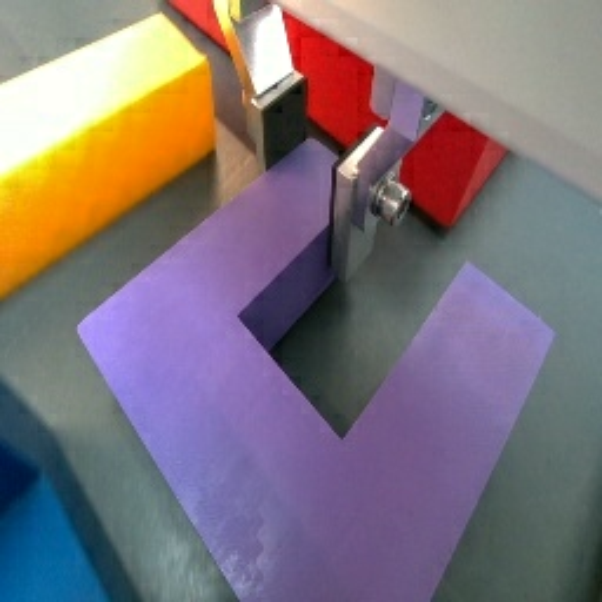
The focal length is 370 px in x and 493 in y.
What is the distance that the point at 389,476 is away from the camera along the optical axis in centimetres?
9.7

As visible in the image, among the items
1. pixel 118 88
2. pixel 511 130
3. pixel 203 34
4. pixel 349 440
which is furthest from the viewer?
pixel 203 34

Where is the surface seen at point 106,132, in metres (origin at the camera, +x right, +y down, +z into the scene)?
(-0.072, -0.049, 0.141)

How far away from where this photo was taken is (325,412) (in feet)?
0.432

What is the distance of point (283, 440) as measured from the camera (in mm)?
98

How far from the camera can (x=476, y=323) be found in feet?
0.409

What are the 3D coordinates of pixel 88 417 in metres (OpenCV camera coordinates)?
(-0.070, 0.030, 0.124)

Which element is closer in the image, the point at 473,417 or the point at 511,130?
the point at 511,130

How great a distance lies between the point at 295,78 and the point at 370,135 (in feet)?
0.124

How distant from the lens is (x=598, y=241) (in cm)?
18.2

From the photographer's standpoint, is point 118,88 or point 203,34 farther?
point 203,34

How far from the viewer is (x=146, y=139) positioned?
6.09 inches

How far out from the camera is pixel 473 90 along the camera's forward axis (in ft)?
0.201

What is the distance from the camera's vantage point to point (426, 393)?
0.362 feet

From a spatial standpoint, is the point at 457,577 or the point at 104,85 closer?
the point at 457,577

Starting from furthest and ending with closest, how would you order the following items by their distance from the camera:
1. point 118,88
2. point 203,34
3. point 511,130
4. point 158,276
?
point 203,34, point 118,88, point 158,276, point 511,130

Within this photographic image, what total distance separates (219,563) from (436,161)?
14.0cm

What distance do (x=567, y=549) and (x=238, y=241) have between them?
13.5 cm

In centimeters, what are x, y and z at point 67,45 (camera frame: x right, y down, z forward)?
(-13.7, -11.6, 22.0)

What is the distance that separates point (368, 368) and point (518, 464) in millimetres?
58

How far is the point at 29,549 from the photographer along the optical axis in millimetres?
76

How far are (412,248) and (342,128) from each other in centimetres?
5.9

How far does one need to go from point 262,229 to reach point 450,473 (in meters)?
0.087
